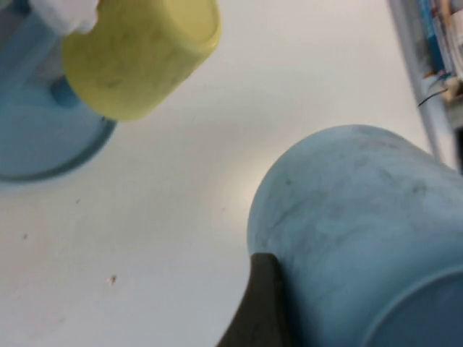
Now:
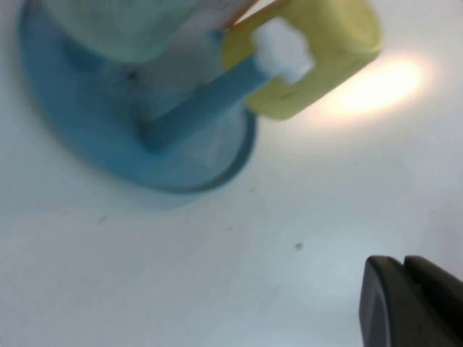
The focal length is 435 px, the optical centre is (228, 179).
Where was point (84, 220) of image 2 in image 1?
out of view
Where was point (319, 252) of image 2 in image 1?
[169, 288]
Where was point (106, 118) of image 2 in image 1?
out of view
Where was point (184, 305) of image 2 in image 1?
out of view
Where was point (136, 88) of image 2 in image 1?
out of view
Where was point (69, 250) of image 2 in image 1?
out of view
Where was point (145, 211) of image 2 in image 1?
out of view
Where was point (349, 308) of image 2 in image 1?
out of view
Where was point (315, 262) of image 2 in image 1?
[160, 296]
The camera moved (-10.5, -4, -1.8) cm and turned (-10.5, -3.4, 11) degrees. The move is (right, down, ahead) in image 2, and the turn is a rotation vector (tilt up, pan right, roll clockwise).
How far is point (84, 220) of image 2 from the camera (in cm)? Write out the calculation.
Match in image 1: out of view, so can't triangulate
Depth by eye ≈ 28.5 cm
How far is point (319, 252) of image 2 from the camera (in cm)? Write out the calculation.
Match in image 1: (169, 288)
Lens distortion: small
Without the rotation = (169, 288) rotated by (10.5, 3.4, -11) degrees = (210, 213)
Disparity in x = 210 - 319 = -109 px
Pixels from centre = 210 - 228 = -18 px
Depth = (focal length × move right - pixels from centre × move ahead) / disparity = (435 × (-10.5) - (-18) × (-1.8)) / (-109) = (-4567.5 - 32.4) / (-109) = -4599.9 / (-109) = 42.2 cm
